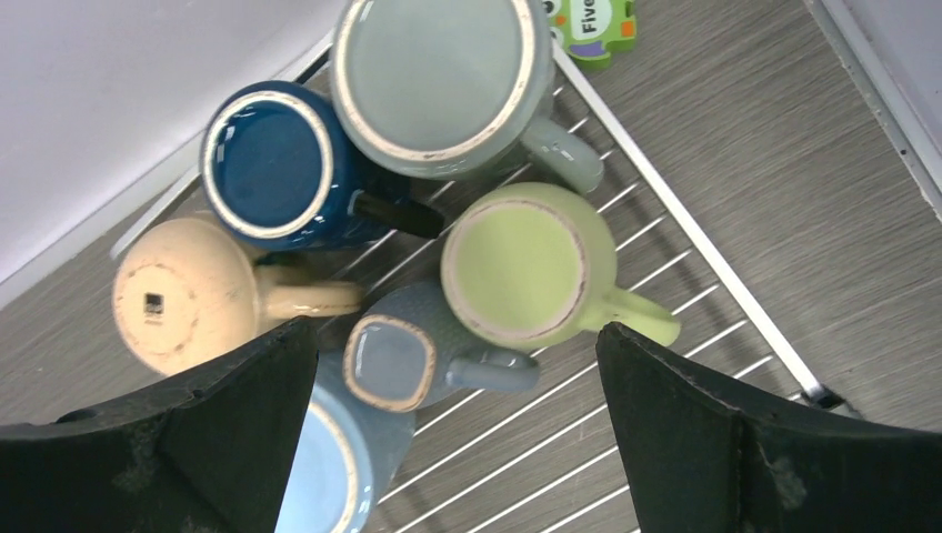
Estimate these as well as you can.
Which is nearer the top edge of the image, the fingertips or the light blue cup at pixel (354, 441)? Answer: The fingertips
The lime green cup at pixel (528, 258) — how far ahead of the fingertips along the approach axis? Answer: 1.6 inches
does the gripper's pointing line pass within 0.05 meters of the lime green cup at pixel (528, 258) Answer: Yep
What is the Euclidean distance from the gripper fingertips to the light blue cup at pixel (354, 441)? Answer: 4.5 inches
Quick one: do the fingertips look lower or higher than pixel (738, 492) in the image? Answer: Higher
